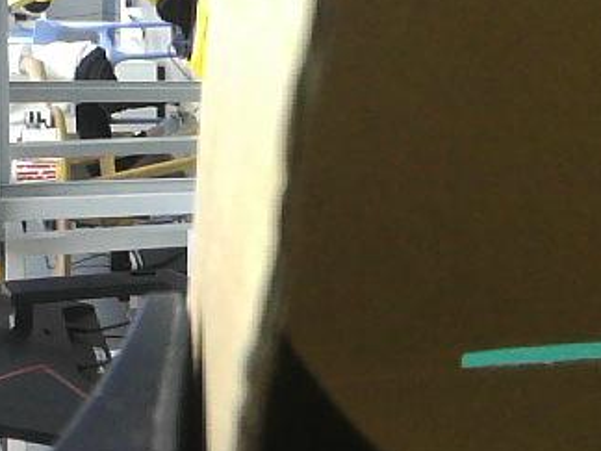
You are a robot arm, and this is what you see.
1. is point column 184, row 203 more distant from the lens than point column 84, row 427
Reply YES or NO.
YES
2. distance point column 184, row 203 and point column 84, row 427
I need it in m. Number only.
2.00
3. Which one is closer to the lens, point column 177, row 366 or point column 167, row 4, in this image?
point column 177, row 366
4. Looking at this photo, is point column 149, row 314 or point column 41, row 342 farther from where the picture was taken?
point column 41, row 342
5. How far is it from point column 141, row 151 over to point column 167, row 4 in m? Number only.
0.55
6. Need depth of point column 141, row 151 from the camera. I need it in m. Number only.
3.12
